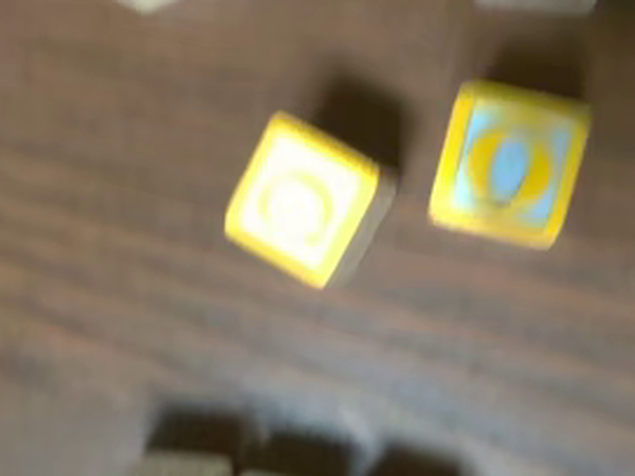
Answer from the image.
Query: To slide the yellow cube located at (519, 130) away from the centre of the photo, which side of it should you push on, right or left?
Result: Left
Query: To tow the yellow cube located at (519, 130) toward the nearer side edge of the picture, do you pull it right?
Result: Yes
